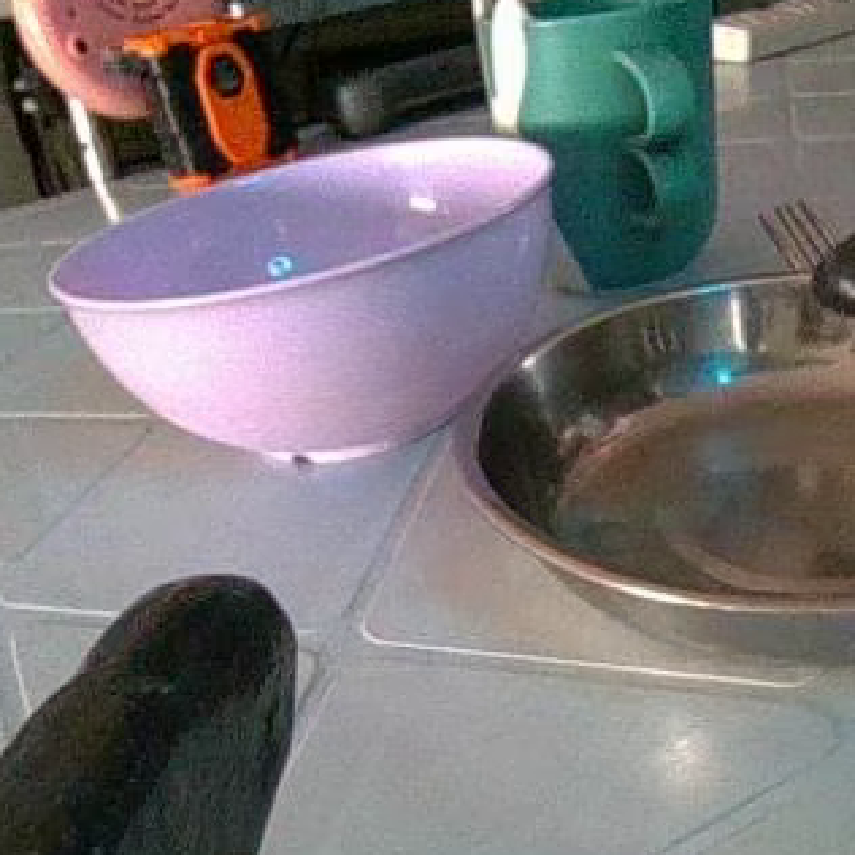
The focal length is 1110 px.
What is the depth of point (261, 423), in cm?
29.1
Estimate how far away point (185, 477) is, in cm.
31.8
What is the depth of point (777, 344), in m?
0.300
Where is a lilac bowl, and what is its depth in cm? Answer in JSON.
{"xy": [307, 309], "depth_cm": 25.7}
